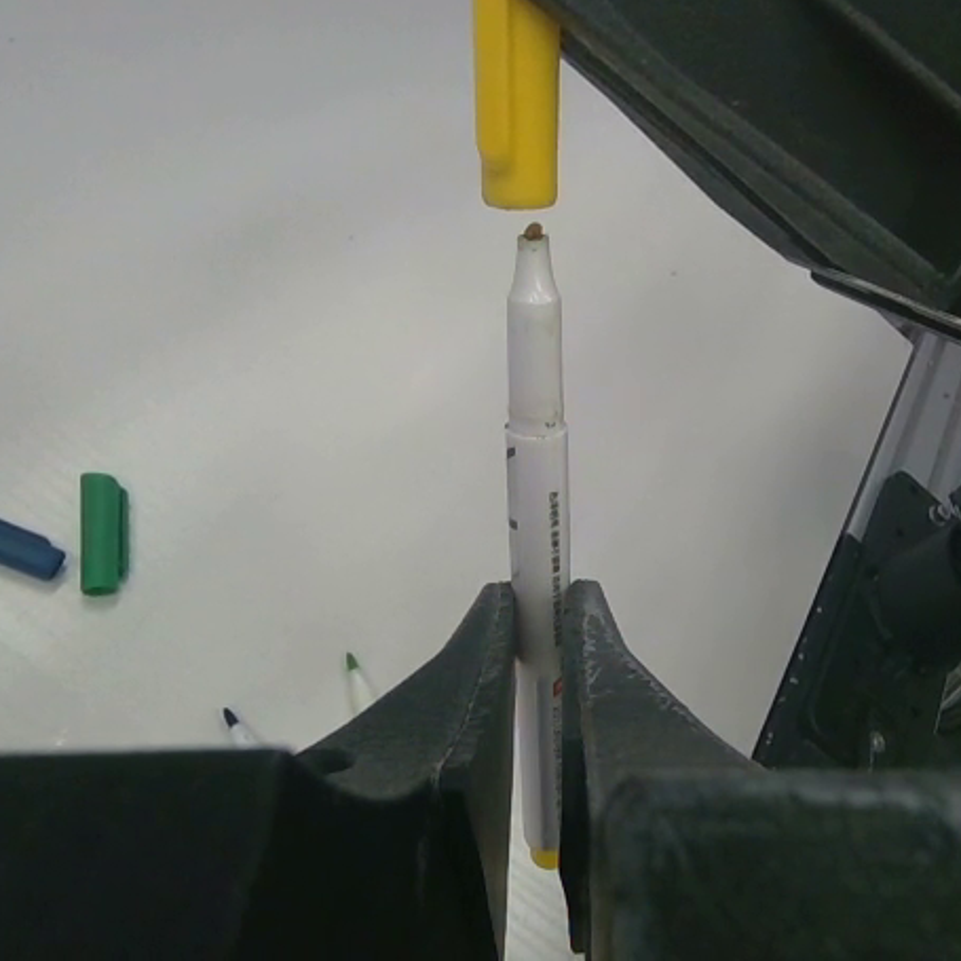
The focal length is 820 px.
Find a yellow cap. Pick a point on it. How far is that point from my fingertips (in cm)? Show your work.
Where the fingertips would meet: pixel (543, 599), depth: about 14.8 cm
Yellow cap: pixel (516, 32), depth: about 10.5 cm
Forward = object depth - fingertip depth = 10.5 - 14.8 = -4.3 cm
Right of the fingertips: about -0.1 cm
Down from the fingertips: about -8.0 cm
Straight-line distance = sqrt(forward^2 + right^2 + down^2) = sqrt((-4.3)^2 + (-0.1)^2 + (-8.0)^2) = 9.1 cm
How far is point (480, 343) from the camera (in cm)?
40.6
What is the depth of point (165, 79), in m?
0.39
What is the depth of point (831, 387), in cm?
53.5
